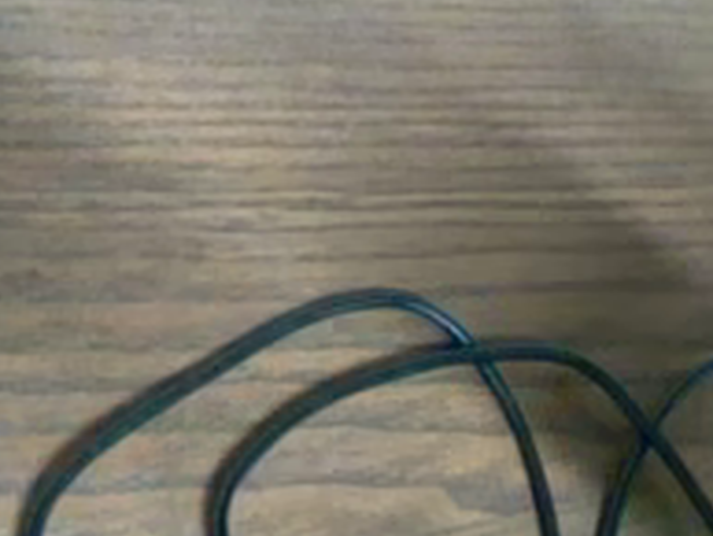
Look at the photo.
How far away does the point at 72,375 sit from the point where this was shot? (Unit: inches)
11.4 inches
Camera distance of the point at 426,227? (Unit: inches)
13.4 inches
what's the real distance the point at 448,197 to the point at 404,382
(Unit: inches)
2.3 inches
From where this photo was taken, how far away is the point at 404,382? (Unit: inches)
12.7 inches
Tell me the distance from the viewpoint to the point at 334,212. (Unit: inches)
13.0 inches
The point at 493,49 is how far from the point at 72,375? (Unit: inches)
6.5 inches
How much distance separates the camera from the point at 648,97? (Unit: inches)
15.3 inches
